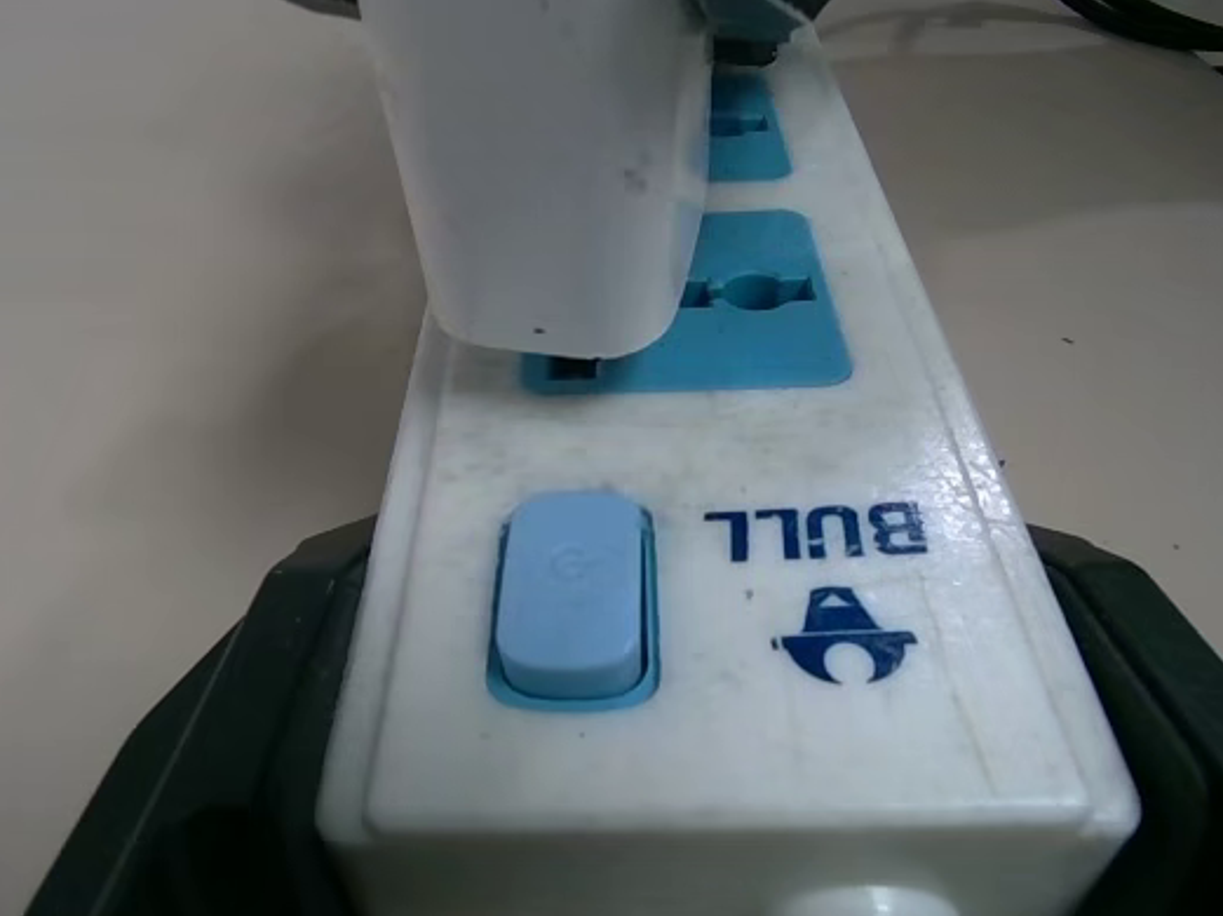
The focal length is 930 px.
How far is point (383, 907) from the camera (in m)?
0.065
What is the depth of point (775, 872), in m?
0.062
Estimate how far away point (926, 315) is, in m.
0.091
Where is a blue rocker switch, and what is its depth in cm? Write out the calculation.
Location: (571, 600)
Edge pixels: (496, 596), (647, 598)
Apparent span = √((647 − 496)² + (598 − 596)²) = 151 px
True span ≈ 1.1 cm
Distance = focal length × true span / apparent span = 930 × 1.1 / 151 = 6.8 cm
